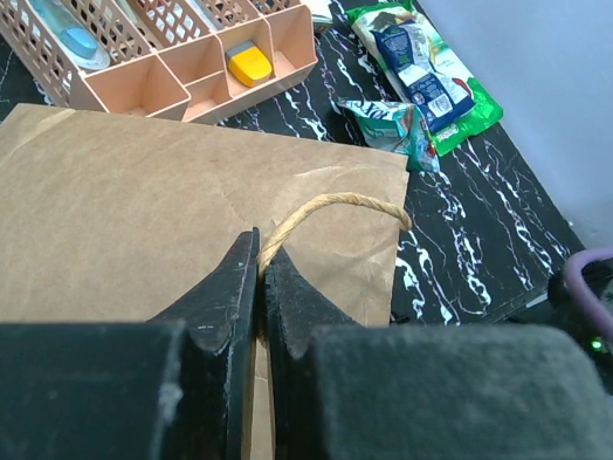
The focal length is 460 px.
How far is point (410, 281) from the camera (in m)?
0.56
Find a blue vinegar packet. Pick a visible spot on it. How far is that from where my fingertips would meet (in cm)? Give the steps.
Where the fingertips would meet: at (260, 244), depth: about 14.9 cm
Blue vinegar packet: at (442, 100), depth: about 70.9 cm
Ahead = object depth - fingertip depth = 70.9 - 14.9 = 56.0 cm
Right of the fingertips: about 27.6 cm
Down from the fingertips: about -15.2 cm
Straight-line distance = sqrt(ahead^2 + right^2 + down^2) = sqrt(56.0^2 + 27.6^2 + (-15.2)^2) = 64.3 cm
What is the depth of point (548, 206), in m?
0.75
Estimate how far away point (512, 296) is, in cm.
62.3
